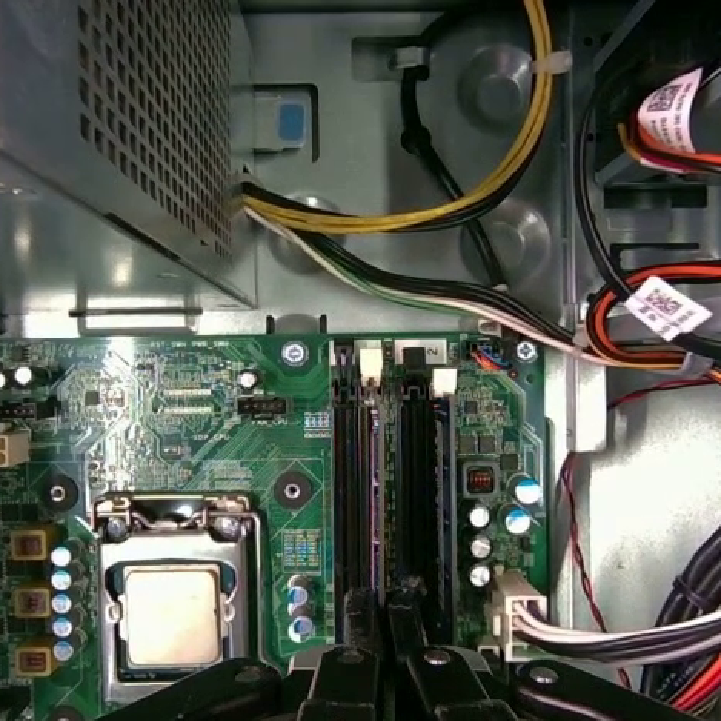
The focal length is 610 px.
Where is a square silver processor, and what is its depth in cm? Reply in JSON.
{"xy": [169, 600], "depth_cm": 18.8}
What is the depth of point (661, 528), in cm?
20.7
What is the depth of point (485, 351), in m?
0.190
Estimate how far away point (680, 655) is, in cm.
14.1
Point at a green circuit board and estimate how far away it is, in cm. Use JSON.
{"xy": [139, 414], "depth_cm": 19.3}
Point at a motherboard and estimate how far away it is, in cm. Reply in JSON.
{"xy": [97, 518], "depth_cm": 19.0}
